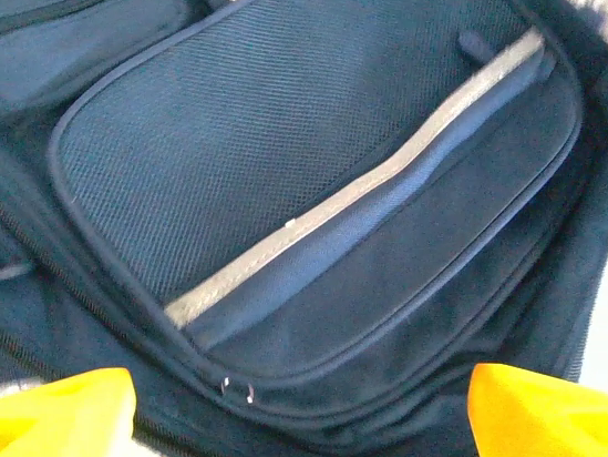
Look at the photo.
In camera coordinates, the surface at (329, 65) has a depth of 8 inches.
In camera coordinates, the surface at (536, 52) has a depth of 9 inches.
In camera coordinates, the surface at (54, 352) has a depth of 6 inches.
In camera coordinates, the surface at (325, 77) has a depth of 8 inches.
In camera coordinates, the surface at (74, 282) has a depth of 7 inches.
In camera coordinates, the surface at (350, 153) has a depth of 8 inches.
